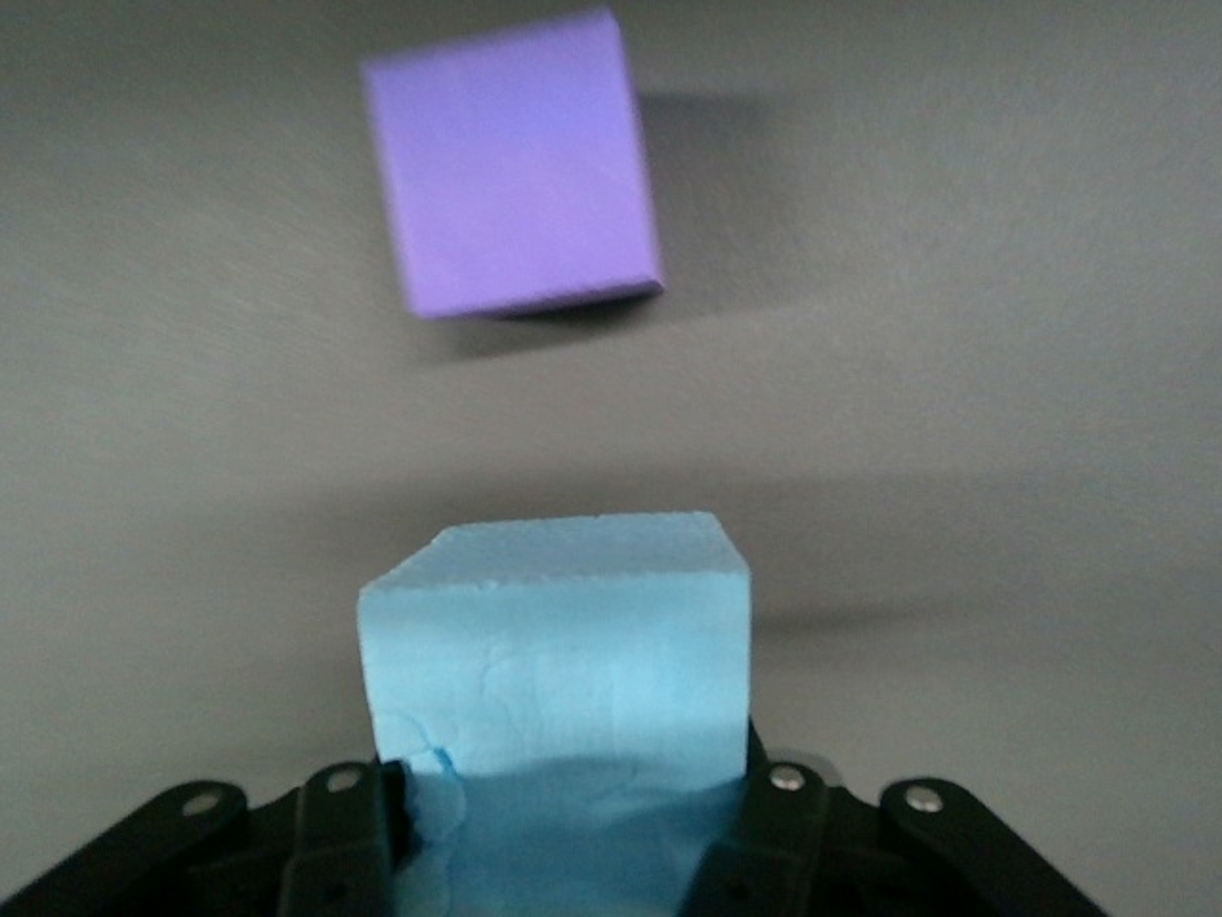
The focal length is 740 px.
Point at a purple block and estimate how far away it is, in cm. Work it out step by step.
Location: (512, 163)
Edge pixels: (385, 197), (642, 148)
Span in pixels = √((642 - 385)² + (197 - 148)²) = 262 px
Actual span ≈ 6.2 cm
Depth = focal length × actual span / span in pixels = 740 × 6.2 / 262 = 17.5 cm
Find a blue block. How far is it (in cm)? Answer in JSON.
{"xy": [554, 669], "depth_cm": 11.1}
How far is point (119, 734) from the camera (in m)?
0.29
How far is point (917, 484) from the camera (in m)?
0.24
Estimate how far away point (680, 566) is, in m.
0.11
